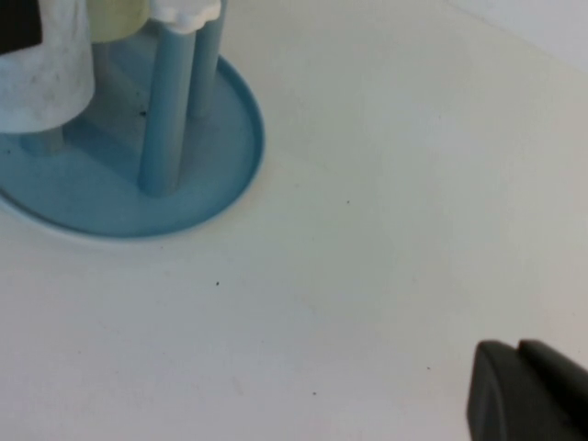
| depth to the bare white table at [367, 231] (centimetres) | 39 |
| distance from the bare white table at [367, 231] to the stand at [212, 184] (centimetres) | 11 |
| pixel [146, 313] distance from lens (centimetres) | 31 |
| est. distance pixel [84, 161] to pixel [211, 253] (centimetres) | 10 |
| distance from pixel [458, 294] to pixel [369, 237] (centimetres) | 7 |
